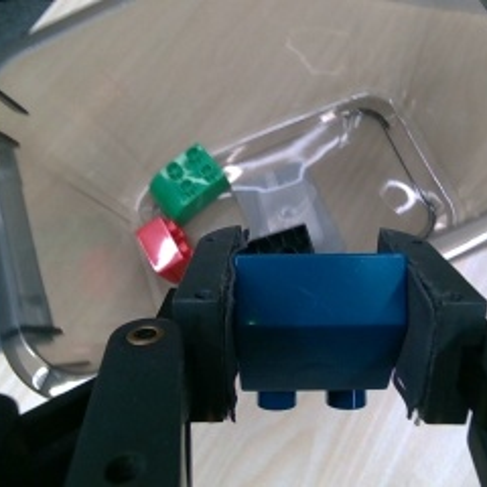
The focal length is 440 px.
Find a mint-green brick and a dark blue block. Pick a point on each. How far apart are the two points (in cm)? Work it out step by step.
Mint-green brick: at (189, 183), depth ≈ 28.0 cm
Dark blue block: at (319, 303), depth ≈ 8.8 cm
Difference across the image ≈ 8.0 cm
Depth difference = 28.0 - 8.8 = 19.2 cm
Distance = sqrt(difference across the image^2 + depth difference^2) = sqrt(8.0^2 + 19.2^2) = 20.8 cm
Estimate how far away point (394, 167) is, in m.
0.292
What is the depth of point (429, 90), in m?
0.302
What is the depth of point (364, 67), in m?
0.293
